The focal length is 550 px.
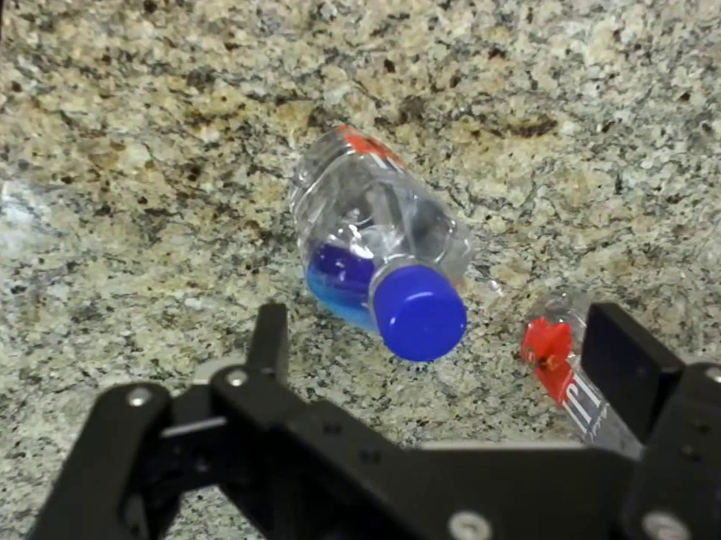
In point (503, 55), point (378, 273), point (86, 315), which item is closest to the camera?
point (378, 273)

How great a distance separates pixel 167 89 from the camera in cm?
30.5

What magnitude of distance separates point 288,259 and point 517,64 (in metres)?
0.186

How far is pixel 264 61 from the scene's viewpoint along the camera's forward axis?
30.8 cm

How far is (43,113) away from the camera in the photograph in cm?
29.8

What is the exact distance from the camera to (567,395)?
14.06 inches

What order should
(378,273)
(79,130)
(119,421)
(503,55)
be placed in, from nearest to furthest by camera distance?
(119,421) → (378,273) → (79,130) → (503,55)

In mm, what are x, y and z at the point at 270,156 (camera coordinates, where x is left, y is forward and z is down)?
(55, 331, -69)

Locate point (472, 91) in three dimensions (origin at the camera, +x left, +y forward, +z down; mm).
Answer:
(-68, 337, -108)

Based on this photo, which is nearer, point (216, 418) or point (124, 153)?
point (216, 418)

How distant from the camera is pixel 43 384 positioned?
369 millimetres

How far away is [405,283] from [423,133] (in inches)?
6.92

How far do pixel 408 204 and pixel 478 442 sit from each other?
300mm

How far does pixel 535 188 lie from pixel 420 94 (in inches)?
4.11

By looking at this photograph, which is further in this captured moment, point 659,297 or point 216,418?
point 659,297

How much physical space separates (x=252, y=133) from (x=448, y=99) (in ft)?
0.393

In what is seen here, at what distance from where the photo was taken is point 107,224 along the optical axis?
13.01 inches

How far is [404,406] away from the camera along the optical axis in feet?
1.425

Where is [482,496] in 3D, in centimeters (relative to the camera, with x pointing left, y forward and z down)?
(-1.7, 7.6, 3.1)

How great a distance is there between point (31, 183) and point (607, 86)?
1.157 ft

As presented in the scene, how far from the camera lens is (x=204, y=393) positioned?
0.119 meters

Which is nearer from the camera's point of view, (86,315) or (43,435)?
(86,315)

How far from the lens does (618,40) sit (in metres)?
0.340
